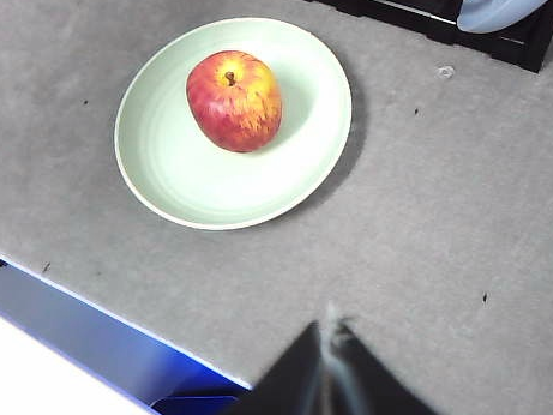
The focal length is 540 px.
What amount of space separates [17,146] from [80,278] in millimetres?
152

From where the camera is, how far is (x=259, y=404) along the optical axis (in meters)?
0.088

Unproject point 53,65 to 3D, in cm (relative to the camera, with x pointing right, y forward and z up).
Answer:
(-21.1, 54.9, 13.5)

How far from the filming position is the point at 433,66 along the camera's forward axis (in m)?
0.460

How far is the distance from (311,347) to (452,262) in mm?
304

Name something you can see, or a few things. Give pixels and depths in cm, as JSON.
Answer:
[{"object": "plate", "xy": [188, 179], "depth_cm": 46.2}, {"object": "apple", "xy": [233, 102], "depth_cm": 40.4}]

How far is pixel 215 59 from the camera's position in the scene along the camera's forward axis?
425 mm

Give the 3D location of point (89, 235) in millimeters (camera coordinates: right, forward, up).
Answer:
(-154, 467, -24)

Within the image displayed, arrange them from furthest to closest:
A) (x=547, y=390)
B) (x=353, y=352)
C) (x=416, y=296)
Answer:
(x=416, y=296), (x=547, y=390), (x=353, y=352)

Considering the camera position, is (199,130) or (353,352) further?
(199,130)

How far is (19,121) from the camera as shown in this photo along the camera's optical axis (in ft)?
1.740

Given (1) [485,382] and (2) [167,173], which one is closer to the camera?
(1) [485,382]

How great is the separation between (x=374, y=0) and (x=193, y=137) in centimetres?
19.7

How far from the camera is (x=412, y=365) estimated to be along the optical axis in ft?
1.206

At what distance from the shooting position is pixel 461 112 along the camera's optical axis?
43.6cm

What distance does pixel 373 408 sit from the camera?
3.38 inches

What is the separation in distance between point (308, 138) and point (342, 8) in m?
0.135

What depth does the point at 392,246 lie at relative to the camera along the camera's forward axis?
15.95 inches
